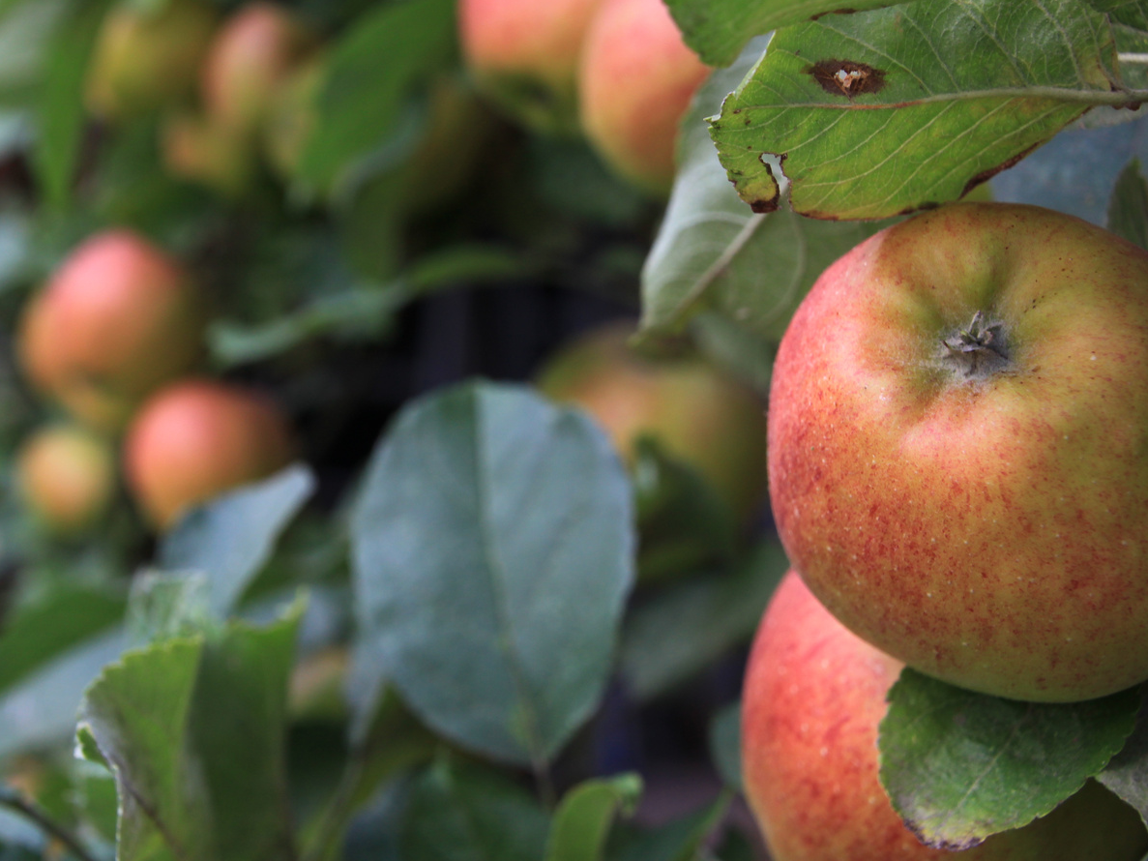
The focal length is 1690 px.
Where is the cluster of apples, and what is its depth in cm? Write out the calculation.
Pixel: (134, 390)
Edge pixels: (78, 246), (179, 519)
Apparent size = √((179 − 78)² + (519 − 246)²) = 291 px
Real size ≈ 10.2 cm
Depth = focal length × real size / apparent size = 1690 × 10.2 / 291 = 59.2 cm
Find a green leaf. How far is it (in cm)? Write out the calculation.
Pixel: (913, 100)
Edge pixels: (722, 157), (1111, 41)
Apparent size = √((1111 − 722)² + (157 − 41)²) = 406 px
Real size ≈ 6.3 cm
Depth = focal length × real size / apparent size = 1690 × 6.3 / 406 = 26.2 cm
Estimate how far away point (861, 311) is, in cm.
26.5
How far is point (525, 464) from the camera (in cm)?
38.9
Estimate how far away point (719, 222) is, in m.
0.31
